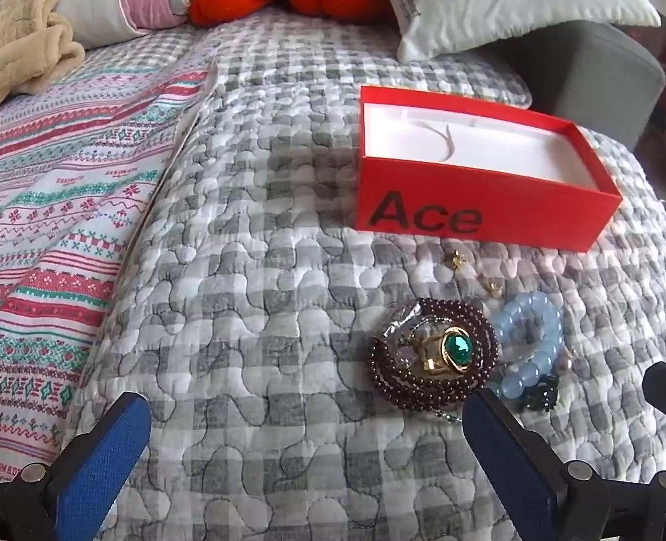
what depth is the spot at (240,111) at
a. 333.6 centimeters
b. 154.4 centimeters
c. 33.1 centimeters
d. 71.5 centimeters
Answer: c.
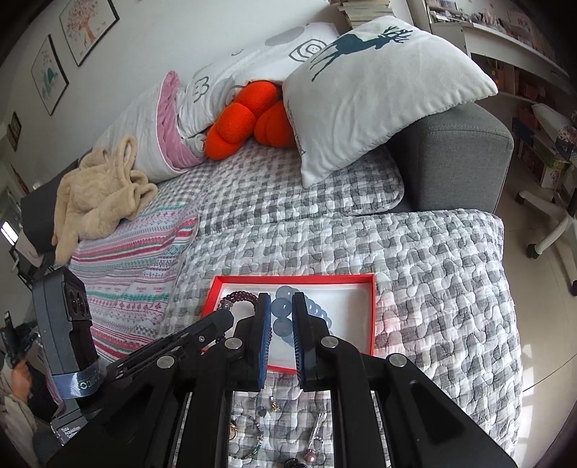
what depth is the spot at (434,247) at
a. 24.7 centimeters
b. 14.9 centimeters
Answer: a.
